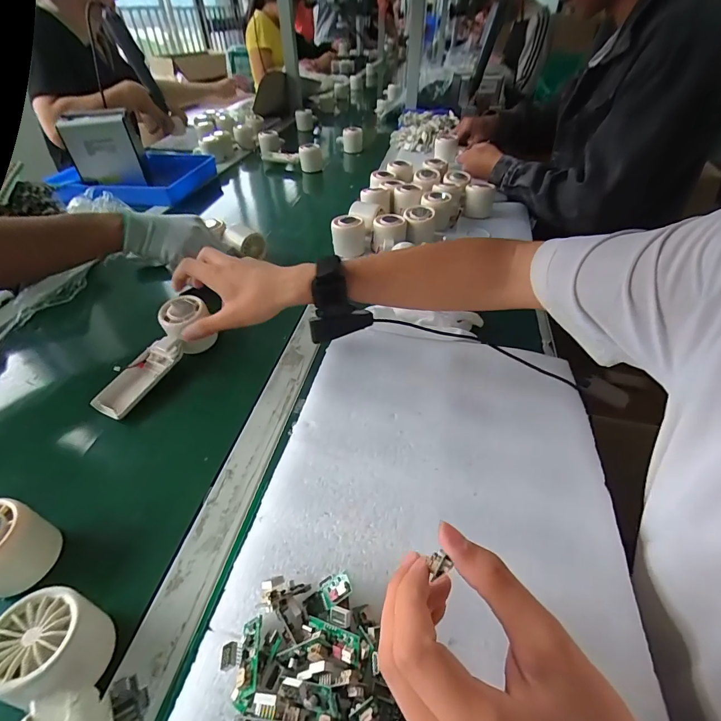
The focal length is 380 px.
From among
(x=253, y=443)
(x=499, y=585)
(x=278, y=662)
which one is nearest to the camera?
(x=499, y=585)

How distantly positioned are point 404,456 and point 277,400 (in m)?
0.165

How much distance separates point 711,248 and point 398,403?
0.852ft

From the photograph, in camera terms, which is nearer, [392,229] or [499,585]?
[499,585]

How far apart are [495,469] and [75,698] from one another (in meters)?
0.318

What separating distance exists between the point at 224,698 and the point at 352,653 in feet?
0.273

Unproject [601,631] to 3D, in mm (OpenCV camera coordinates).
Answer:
(155, 174, 241)

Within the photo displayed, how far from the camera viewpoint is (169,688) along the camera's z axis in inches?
9.64

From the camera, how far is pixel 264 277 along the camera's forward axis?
0.380 meters

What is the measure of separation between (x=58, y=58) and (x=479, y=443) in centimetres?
141.1

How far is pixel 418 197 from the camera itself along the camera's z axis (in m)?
0.744

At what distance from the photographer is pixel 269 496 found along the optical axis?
30.9 cm

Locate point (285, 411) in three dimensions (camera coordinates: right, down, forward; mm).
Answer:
(-82, 55, 412)

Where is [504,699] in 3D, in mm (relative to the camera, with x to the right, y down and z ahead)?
(55, 130, 144)

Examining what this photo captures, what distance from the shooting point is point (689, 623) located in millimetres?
246

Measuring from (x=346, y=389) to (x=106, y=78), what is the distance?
1.426m

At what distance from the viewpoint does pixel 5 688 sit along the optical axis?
20.9cm

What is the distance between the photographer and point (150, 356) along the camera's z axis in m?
0.456

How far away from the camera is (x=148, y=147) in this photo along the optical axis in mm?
1249

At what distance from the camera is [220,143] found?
3.444ft

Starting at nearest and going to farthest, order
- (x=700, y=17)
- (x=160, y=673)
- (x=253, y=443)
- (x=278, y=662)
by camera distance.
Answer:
(x=278, y=662), (x=160, y=673), (x=253, y=443), (x=700, y=17)

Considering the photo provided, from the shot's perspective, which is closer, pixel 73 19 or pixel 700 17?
pixel 700 17
